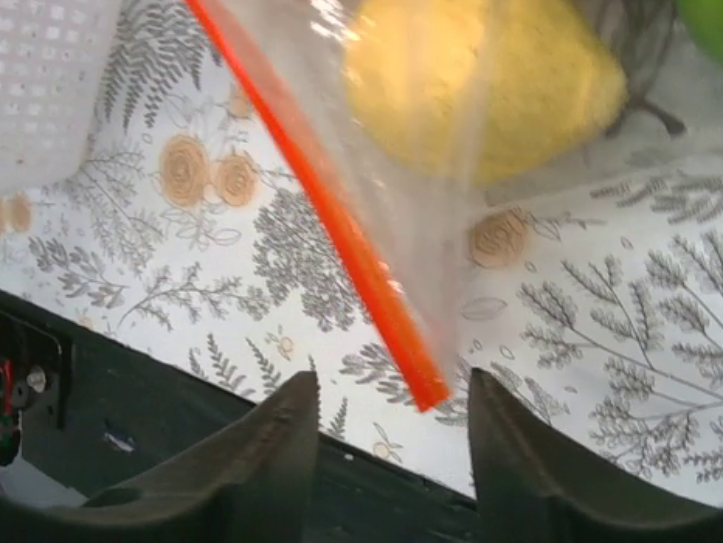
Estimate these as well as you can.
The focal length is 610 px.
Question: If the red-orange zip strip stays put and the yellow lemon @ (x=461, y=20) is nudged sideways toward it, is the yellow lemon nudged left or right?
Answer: Left

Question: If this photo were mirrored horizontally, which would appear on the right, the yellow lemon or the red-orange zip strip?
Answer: The red-orange zip strip

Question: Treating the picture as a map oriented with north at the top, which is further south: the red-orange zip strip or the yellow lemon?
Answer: The red-orange zip strip

